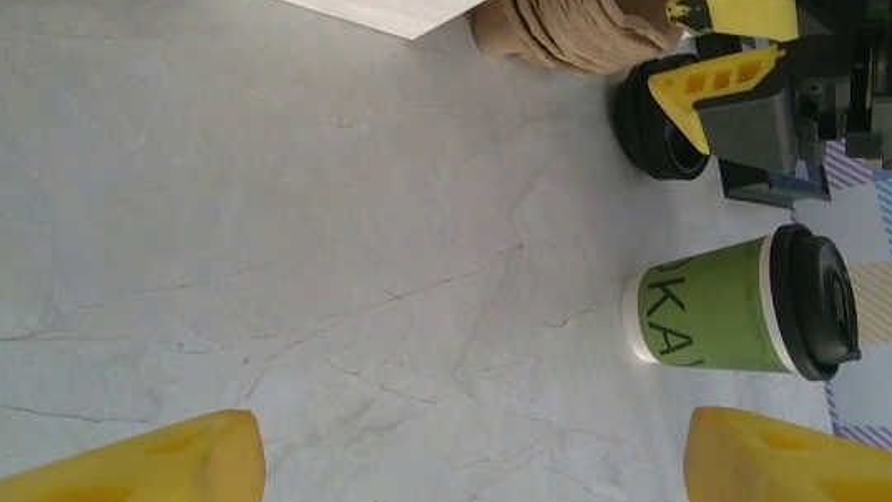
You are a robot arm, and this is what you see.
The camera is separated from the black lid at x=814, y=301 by 0.343 metres.
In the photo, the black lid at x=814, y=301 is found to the right of the gripper.
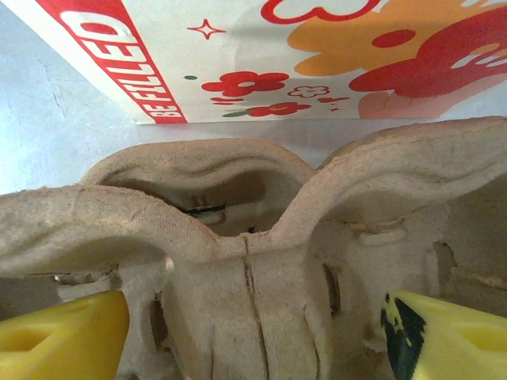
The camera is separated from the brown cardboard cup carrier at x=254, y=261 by 0.076 metres.
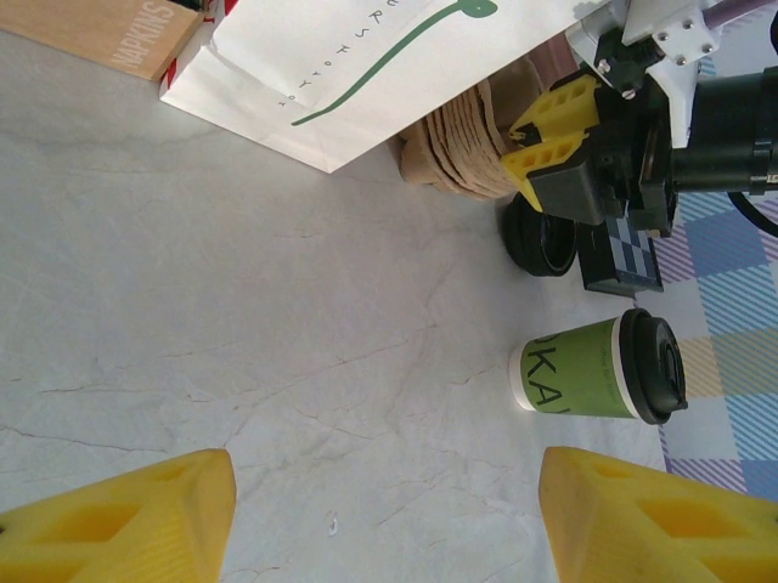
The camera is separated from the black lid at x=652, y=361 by 0.339 metres.
